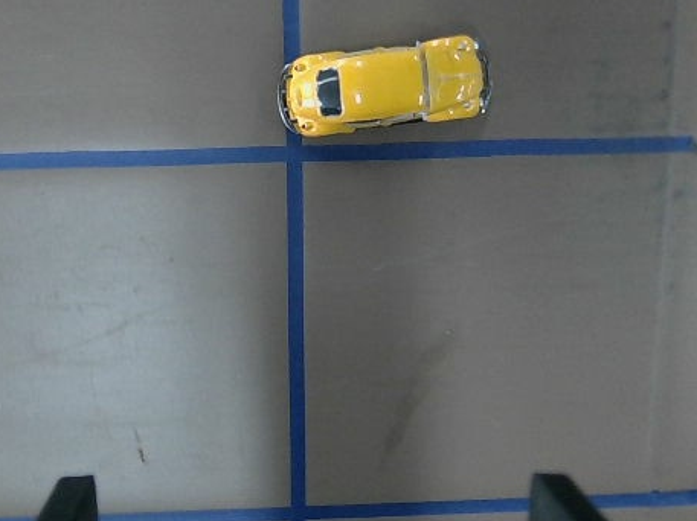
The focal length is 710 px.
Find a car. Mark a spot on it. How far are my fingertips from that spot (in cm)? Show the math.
Where the fingertips would meet: at (317, 487), depth: about 16.0 cm
Car: at (433, 79), depth: about 40.0 cm
Forward = object depth - fingertip depth = 40.0 - 16.0 = 24.0 cm
Right of the fingertips: about 8.3 cm
Down from the fingertips: about -14.4 cm
Total distance = sqrt(forward^2 + right^2 + down^2) = sqrt(24.0^2 + 8.3^2 + (-14.4)^2) = 29.2 cm
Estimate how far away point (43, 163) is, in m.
0.43
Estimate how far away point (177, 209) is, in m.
0.44
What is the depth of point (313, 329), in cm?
45.7
